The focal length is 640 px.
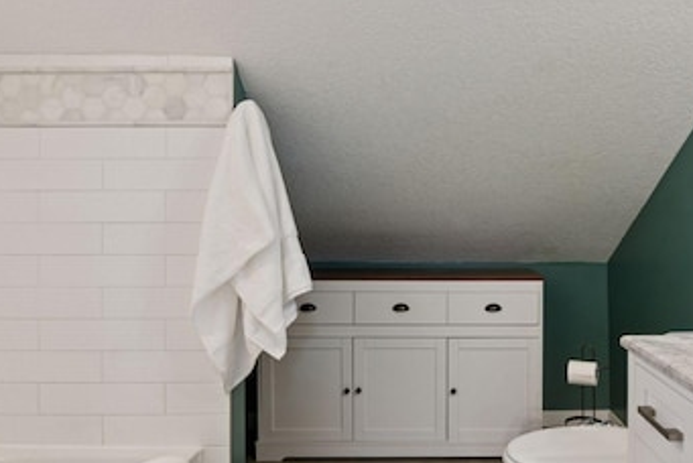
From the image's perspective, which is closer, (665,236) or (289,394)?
(665,236)

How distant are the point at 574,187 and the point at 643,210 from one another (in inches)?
14.9

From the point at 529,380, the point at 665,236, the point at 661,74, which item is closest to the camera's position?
the point at 661,74

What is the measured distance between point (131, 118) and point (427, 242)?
1570 millimetres

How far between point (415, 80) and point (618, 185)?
1.09 m

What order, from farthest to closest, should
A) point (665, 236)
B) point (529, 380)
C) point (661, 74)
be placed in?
point (529, 380)
point (665, 236)
point (661, 74)

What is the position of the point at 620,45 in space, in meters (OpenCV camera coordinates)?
(0.89, -0.60, 1.95)

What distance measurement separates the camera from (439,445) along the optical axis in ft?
10.1

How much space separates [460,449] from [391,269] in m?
0.99

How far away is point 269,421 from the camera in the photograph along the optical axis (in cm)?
320

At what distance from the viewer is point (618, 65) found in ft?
6.67

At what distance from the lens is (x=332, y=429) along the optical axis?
10.3ft

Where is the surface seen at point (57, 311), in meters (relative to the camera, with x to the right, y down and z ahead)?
(-0.93, 0.26, 2.35)

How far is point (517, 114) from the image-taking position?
2.32 m

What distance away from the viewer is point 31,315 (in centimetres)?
236

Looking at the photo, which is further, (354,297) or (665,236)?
(354,297)

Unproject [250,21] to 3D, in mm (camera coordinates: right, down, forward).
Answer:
(-284, -657, 2074)

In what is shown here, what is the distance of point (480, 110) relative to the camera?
2325 mm

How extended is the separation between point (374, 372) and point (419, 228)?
72 cm

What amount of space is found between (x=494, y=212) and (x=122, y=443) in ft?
5.71

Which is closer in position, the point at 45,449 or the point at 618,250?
the point at 45,449

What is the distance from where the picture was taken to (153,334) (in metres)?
2.29

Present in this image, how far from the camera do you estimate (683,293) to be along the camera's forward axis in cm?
232
